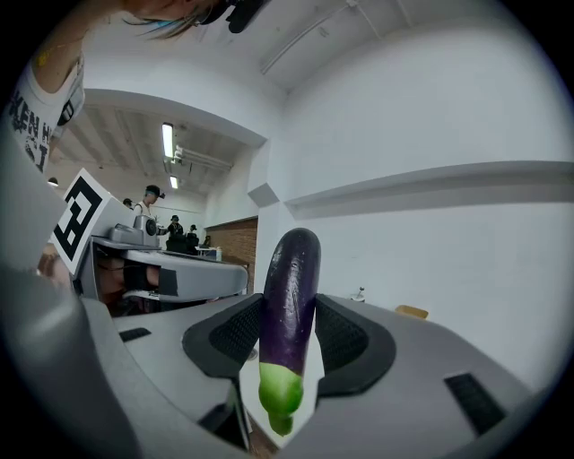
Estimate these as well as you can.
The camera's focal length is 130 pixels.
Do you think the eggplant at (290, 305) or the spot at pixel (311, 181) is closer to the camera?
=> the eggplant at (290, 305)
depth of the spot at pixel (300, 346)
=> 8.4 cm
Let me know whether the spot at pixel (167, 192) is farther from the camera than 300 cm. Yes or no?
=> yes
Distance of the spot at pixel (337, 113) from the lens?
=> 86.6 cm
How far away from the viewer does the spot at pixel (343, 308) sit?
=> 7.5 cm
